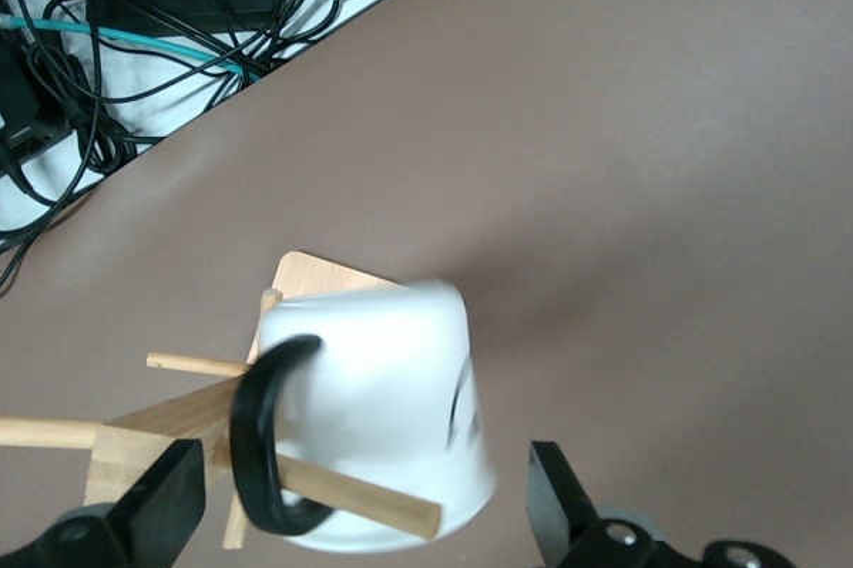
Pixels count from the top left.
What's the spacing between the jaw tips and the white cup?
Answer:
3.9 centimeters
